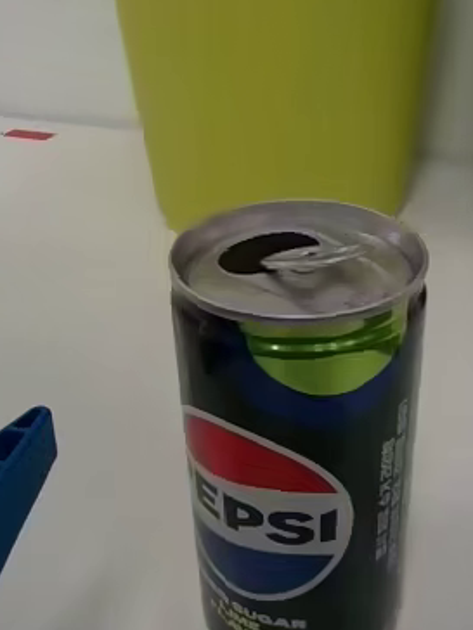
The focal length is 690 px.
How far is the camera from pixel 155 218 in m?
0.415

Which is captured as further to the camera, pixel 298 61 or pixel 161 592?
pixel 298 61

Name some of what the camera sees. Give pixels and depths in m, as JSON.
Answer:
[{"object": "dark can", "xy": [298, 449], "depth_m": 0.131}]

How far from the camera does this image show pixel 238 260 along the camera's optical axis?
0.138m

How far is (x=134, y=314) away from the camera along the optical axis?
320mm

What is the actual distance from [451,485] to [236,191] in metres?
0.193

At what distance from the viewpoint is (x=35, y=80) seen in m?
0.597

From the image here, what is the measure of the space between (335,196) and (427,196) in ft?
0.337

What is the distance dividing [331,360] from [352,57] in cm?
23.6

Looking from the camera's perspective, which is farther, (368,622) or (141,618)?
(141,618)

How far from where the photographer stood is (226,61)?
31.5 cm

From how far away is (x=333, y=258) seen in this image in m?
0.137

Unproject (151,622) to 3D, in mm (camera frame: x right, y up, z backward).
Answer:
(-21, -78, -187)

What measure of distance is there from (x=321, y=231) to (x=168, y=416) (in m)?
0.129

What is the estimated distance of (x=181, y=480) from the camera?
9.01 inches

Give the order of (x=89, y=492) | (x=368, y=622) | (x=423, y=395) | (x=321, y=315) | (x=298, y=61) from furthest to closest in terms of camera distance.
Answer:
1. (x=298, y=61)
2. (x=423, y=395)
3. (x=89, y=492)
4. (x=368, y=622)
5. (x=321, y=315)

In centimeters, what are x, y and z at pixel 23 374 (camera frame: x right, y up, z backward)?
(-8.4, -2.3, -28.4)

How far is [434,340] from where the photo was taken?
0.287 meters
